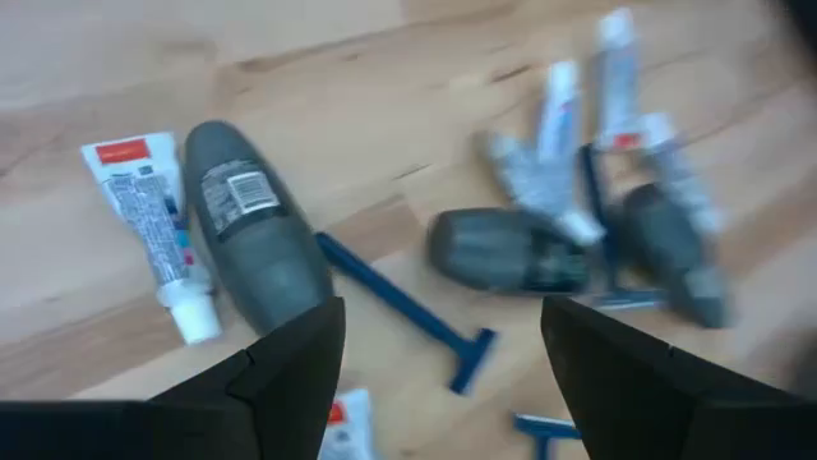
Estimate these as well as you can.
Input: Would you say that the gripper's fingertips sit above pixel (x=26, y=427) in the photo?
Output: Yes
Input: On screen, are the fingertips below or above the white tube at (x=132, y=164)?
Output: Below
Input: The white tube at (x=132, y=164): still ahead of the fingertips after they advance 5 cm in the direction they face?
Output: Yes
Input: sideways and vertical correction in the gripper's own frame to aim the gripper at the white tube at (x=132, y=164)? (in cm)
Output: Left: 13.8 cm / up: 2.2 cm
